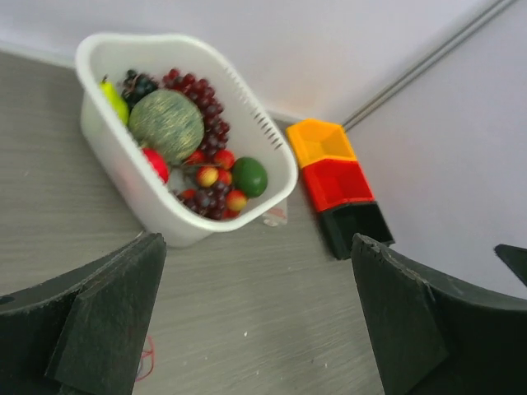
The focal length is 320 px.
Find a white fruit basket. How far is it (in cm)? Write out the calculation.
Location: (104, 53)
Endpoints: (115, 34), (242, 225)
Size in pixels = √((242 - 115)² + (225 - 34)²) = 229 px
True size ≈ 34.7 cm
Distance = focal length · true size / size in pixels = 320 · 34.7 / 229 = 48.5 cm
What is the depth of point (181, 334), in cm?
47.8
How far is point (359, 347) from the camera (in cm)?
68.2
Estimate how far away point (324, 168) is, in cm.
84.5
